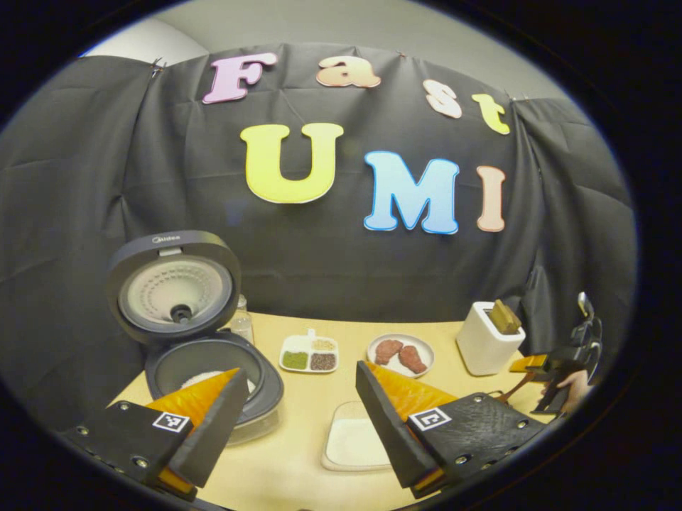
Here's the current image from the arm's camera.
Prompt: Depth of the surface at (412, 146) from the viewer?
Response: 73.0cm

Prompt: Tell which is farther away: the surface at (261, 409) or the surface at (219, 413).
Response: the surface at (261, 409)

Prompt: depth check: the surface at (473, 296) beyond the surface at (330, 365)?
Response: yes

Prompt: Let me know the depth of the surface at (464, 138).
Response: 73.0cm

Prompt: If I drew a straight line from the surface at (219, 413) to the surface at (338, 187), how long would it be?
Response: 76.6cm

Prompt: Say the depth of the surface at (338, 187).
Response: 75.0cm

